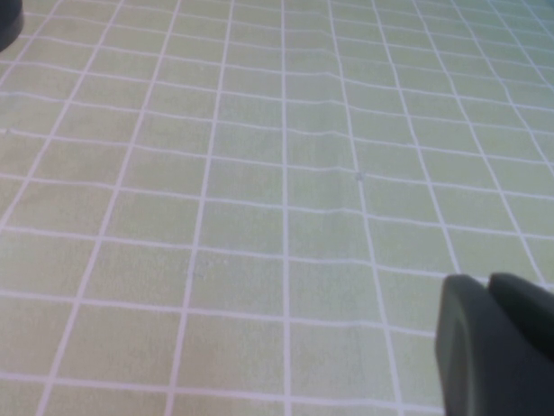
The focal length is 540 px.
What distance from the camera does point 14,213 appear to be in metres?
0.306

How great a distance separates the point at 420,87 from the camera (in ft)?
1.569

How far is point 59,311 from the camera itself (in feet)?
0.867

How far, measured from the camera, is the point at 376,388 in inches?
10.21

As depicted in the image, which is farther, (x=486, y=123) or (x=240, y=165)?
(x=486, y=123)

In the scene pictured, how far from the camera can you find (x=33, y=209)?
310 millimetres

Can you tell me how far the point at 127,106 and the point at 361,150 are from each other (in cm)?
17.2

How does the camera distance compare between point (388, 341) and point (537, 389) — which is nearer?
point (537, 389)

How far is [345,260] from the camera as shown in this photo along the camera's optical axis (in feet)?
1.041

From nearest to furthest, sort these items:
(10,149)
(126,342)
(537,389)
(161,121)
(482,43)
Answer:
(537,389) < (126,342) < (10,149) < (161,121) < (482,43)

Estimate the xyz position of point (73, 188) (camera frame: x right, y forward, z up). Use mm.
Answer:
(-121, 327, 12)

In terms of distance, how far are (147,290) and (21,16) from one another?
290mm

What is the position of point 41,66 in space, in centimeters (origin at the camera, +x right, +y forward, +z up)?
(-17.6, 41.6, 10.6)

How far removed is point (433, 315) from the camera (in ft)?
0.974

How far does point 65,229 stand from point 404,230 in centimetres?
20.1

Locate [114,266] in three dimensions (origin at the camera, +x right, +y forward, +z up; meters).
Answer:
(-0.086, 0.289, -0.031)

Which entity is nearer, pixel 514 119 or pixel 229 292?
pixel 229 292

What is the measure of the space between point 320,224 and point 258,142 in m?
0.087

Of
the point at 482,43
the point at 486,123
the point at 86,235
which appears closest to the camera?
the point at 86,235

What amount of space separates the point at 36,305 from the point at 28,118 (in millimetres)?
156

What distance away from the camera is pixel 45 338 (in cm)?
25.3

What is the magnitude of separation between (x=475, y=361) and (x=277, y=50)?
42.9 centimetres

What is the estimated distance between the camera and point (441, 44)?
0.548 meters
